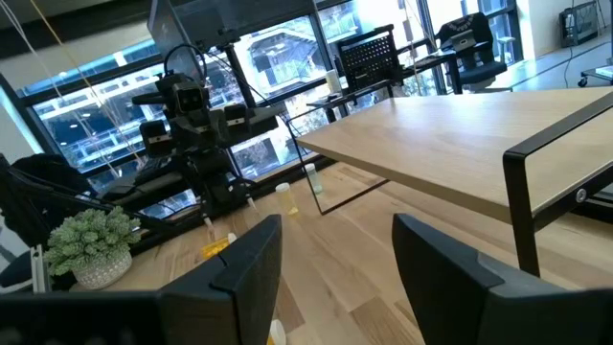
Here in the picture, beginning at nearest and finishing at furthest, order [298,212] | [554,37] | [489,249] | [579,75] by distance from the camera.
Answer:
1. [489,249]
2. [298,212]
3. [579,75]
4. [554,37]

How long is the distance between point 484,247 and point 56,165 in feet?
9.588

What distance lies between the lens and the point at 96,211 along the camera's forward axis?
0.596m

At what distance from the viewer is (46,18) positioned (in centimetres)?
301.1

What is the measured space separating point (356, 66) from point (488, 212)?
2338mm

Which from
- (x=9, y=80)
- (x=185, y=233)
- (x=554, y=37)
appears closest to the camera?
(x=185, y=233)

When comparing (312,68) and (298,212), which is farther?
(312,68)

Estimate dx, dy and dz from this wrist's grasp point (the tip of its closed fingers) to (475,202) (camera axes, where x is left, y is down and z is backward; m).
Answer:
(-0.087, 0.000, -0.076)

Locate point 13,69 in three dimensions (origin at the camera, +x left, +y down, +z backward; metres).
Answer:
(2.955, -1.018, -3.036)

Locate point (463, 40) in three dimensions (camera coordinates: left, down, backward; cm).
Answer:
(-132.9, -116.5, -272.1)

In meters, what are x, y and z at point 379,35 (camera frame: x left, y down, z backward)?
(-0.511, -1.042, -2.356)

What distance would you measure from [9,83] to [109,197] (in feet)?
10.708

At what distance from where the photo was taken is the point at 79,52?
3195 mm

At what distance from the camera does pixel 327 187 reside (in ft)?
2.222

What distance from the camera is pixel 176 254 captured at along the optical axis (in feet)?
2.019

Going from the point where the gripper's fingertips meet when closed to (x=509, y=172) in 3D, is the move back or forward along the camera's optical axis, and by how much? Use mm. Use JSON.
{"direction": "forward", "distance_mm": 43}

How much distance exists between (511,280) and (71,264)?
2.205ft

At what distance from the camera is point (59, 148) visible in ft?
10.798

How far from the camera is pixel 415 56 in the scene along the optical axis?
353.9 centimetres

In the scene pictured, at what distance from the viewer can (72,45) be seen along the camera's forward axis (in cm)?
316.3

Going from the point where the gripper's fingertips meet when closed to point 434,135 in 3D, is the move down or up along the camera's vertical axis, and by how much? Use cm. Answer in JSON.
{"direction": "up", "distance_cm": 5.6}

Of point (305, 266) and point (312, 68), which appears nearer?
point (305, 266)

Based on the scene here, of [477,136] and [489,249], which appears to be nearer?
[477,136]

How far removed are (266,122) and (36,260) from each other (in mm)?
736

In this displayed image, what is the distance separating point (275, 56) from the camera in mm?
3531

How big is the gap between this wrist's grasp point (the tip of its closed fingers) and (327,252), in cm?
35.3

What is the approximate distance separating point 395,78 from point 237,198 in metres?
2.140
